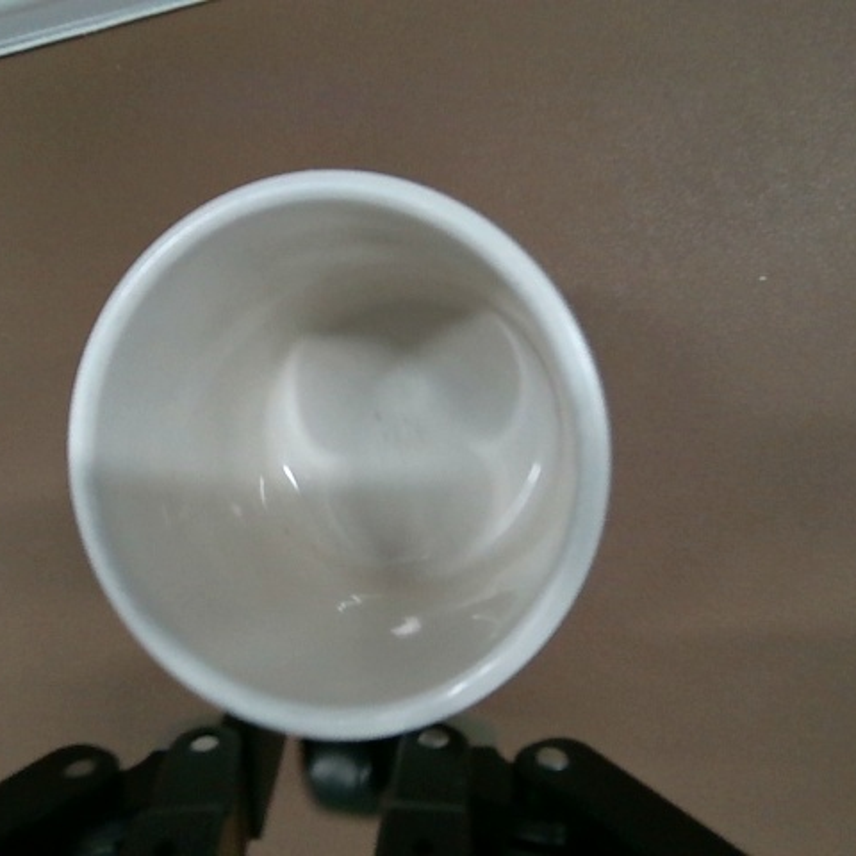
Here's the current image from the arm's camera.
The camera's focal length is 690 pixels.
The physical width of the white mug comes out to 3.7 inches.
